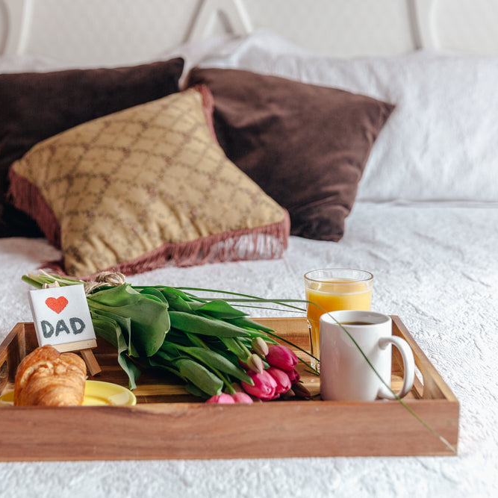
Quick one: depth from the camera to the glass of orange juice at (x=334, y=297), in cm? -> It's about 96.2 centimetres away.
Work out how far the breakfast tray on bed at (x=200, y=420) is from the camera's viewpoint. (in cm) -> 76.6 centimetres or so.
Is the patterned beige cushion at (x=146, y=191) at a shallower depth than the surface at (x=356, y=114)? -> yes
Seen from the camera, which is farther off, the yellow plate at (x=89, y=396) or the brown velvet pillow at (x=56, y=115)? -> The brown velvet pillow is the farther one.
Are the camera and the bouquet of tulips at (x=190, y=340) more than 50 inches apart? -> no
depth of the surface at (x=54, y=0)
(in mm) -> Close to 2256 millimetres.
